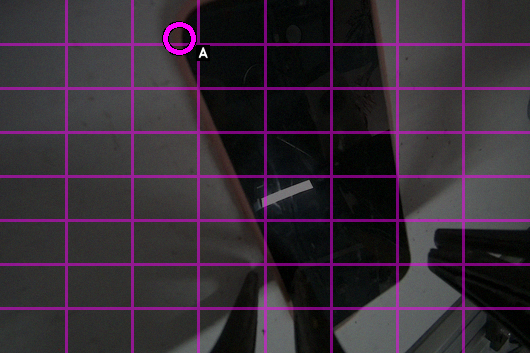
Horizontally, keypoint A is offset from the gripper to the left.
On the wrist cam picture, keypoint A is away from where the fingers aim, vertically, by 9 centimeters up.
